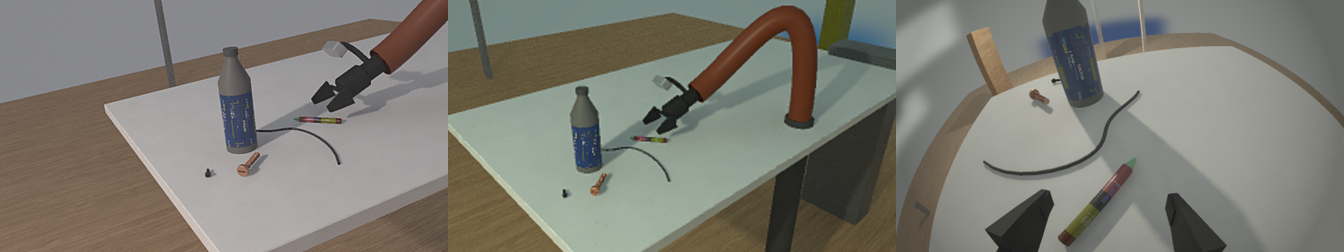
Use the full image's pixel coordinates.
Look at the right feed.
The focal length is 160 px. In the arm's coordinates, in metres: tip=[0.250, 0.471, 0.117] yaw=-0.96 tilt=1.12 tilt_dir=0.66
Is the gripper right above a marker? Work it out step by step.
Marker: at (1096, 204)
Spot straight below the gripper: (1115, 215)
Error right in the picture ~ -0.014 m
Error up in the picture ~ 0.008 m
Picture right, in the arm's axes = (cos(yaw), sin(yaw)) = (cos(-0.96), sin(-0.96)) = (0.574, -0.819)
Picture up, in the arm's axes = (-sin(yaw), cos(yaw)) = (0.819, 0.574)
Move = error right * picture right + error up * picture up = -0.014 * (0.574, -0.819) + 0.008 * (0.819, 0.574) = (-0.001, 0.016) m
Target = tip + move = (0.250, 0.471) + (-0.001, 0.016) = (0.249, 0.487) m
Length of the move = sqrt((-0.001)**2 + 0.016**2) = 0.016 m
Lined up (within 0.02 m)? 0.016 < 0.02, so yes
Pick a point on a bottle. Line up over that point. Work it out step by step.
Bottle: at (1073, 51)
Spot straight below the gripper: (1115, 215)
Error right in the picture ~ -0.051 m
Error up in the picture ~ 0.173 m
Picture right, in the arm's axes = (cos(yaw), sin(yaw)) = (cos(-0.96), sin(-0.96)) = (0.574, -0.819)
Picture up, in the arm's axes = (-sin(yaw), cos(yaw)) = (0.819, 0.574)
Move = error right * picture right + error up * picture up = -0.051 * (0.574, -0.819) + 0.173 * (0.819, 0.574) = (0.112, 0.141) m
Target = tip + move = (0.250, 0.471) + (0.112, 0.141) = (0.362, 0.612) m
Length of the move = sqrt(0.112**2 + 0.141**2) = 0.180 m
Lined up before moving (within 0.02 m)? 0.180 >= 0.02, so no
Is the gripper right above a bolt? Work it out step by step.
Bolt: at (1041, 98)
Spot straight below the gripper: (1115, 215)
Error right in the picture ~ -0.150 m
Error up in the picture ~ 0.198 m
Picture right, in the arm's axes = (cos(yaw), sin(yaw)) = (cos(-0.96), sin(-0.96)) = (0.574, -0.819)
Picture up, in the arm's axes = (-sin(yaw), cos(yaw)) = (0.819, 0.574)
Move = error right * picture right + error up * picture up = -0.150 * (0.574, -0.819) + 0.198 * (0.819, 0.574) = (0.076, 0.237) m
Target = tip + move = (0.250, 0.471) + (0.076, 0.237) = (0.326, 0.708) m
Length of the move = sqrt(0.076**2 + 0.237**2) = 0.249 m
Lined up (within 0.02 m)? 0.249 >= 0.02, so no
